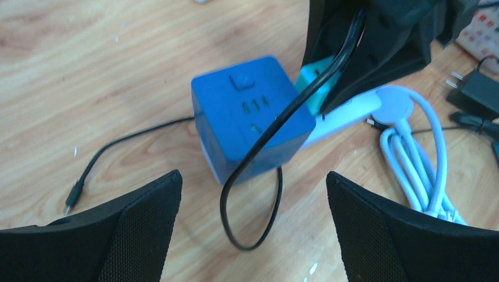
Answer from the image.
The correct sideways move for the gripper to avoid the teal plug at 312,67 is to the left.
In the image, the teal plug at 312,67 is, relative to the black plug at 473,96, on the left.
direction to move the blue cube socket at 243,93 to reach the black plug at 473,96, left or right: right
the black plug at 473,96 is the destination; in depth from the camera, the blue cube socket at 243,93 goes farther
